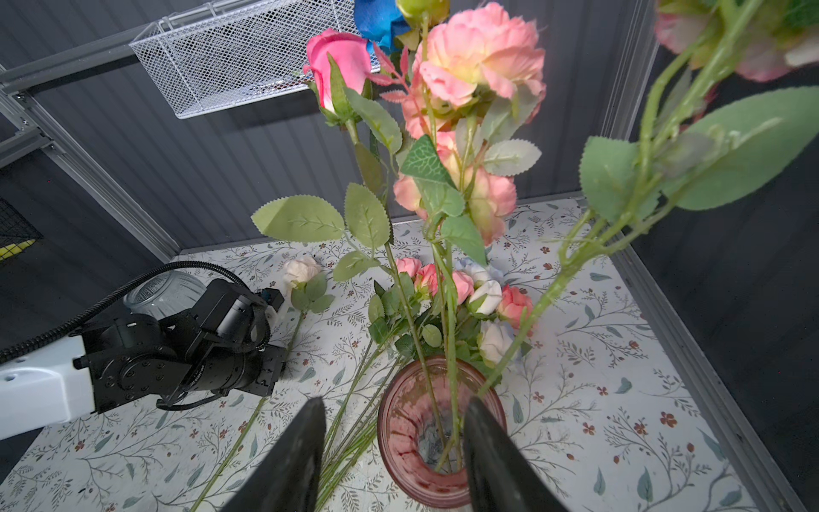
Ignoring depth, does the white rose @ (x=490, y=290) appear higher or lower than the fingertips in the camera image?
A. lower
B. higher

B

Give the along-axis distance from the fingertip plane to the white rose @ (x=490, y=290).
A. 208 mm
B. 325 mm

B

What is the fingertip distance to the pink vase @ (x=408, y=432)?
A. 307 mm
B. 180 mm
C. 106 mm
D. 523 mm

B

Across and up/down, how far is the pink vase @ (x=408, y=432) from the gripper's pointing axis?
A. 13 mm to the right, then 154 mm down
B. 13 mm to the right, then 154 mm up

A

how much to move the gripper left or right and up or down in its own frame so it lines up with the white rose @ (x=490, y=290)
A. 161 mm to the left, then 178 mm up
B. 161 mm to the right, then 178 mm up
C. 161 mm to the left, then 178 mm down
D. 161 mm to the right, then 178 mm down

D

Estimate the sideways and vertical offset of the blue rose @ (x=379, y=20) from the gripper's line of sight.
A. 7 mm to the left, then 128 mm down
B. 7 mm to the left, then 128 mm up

B

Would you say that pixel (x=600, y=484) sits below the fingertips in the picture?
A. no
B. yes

B

